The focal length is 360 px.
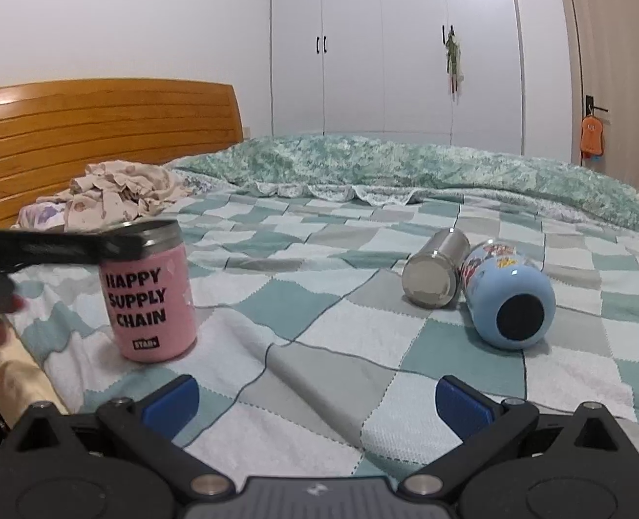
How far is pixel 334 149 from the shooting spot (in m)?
1.24

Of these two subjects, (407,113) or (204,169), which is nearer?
(204,169)

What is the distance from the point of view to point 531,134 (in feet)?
5.51

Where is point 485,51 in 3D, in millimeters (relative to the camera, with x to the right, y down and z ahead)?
(929, -1205, 1661)

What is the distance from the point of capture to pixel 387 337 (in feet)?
1.02

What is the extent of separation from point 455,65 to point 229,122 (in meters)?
1.36

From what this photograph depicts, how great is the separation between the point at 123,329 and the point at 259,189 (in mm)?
842

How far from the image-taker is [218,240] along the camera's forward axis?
646mm

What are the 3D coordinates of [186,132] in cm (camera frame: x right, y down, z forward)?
(-68.6, -67.6, 173.2)

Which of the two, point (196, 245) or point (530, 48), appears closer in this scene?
point (196, 245)

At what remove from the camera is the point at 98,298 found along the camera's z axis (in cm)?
39.4

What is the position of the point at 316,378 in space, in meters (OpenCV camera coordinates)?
(-0.002, 0.081, 0.240)

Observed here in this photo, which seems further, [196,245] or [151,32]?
[151,32]

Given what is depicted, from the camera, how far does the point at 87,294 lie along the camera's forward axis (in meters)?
0.40

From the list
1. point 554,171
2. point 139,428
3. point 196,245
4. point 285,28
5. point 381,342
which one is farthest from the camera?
point 285,28

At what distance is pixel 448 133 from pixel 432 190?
1.24m

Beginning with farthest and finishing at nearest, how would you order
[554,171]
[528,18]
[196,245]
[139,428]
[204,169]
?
[528,18] → [204,169] → [554,171] → [196,245] → [139,428]

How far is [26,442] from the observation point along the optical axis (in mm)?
55

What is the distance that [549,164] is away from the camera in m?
0.85

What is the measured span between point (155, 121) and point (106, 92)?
30.8cm

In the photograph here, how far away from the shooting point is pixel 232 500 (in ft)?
0.16

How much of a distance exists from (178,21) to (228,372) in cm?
207.9

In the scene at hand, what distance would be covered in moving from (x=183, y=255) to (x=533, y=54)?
2141mm
